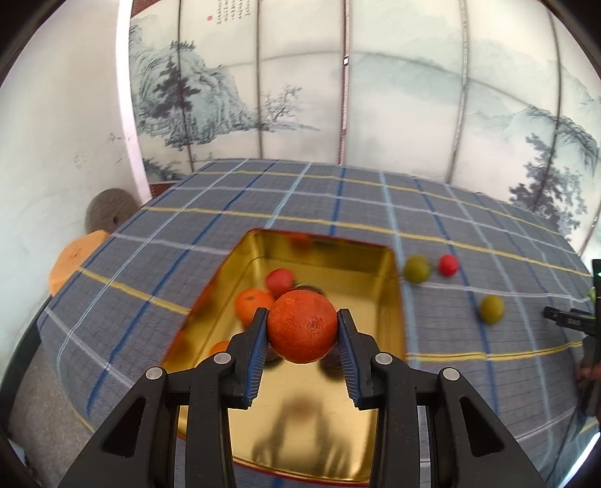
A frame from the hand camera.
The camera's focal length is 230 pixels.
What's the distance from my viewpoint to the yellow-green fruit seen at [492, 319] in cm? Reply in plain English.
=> The camera is separated from the yellow-green fruit seen at [492, 319] by 19.7 cm.
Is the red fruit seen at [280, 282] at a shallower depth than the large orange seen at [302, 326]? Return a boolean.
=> false
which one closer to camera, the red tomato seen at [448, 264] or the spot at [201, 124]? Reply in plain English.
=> When the red tomato seen at [448, 264] and the spot at [201, 124] are compared by distance to the camera, the closer is the red tomato seen at [448, 264].
